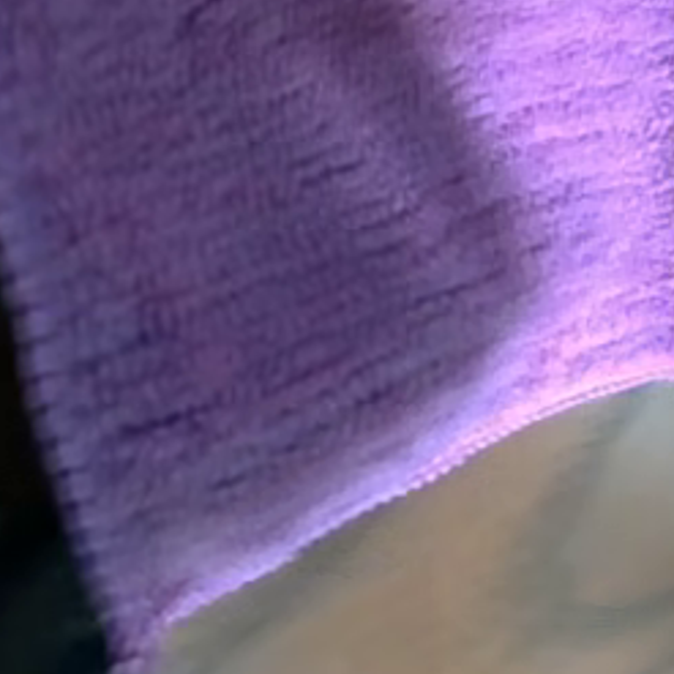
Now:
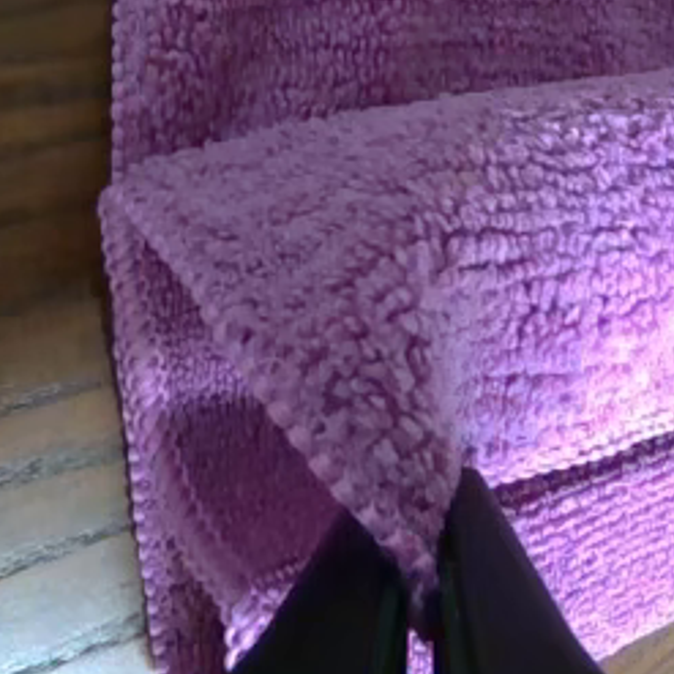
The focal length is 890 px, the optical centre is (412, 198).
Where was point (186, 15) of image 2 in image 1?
out of view
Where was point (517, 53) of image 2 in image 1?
out of view
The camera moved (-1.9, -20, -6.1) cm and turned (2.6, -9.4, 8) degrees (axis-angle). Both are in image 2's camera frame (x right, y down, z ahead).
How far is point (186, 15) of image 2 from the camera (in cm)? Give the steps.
Match in image 1: out of view, so can't triangulate
Estimated depth: about 12.0 cm
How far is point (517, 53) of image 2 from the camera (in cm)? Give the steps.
Match in image 1: out of view, so can't triangulate
Estimated depth: about 15.2 cm
